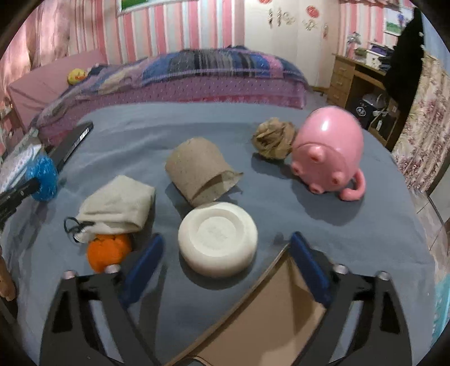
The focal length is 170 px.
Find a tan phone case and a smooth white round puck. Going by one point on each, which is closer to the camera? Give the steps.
Tan phone case: at (267, 326), depth ~ 8.3 cm
Smooth white round puck: at (218, 239), depth ~ 11.6 cm
Compare the depths: 8.3 < 11.6
Closer: tan phone case
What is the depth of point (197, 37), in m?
1.94
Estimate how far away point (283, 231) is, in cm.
13.4
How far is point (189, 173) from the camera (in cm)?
14.2
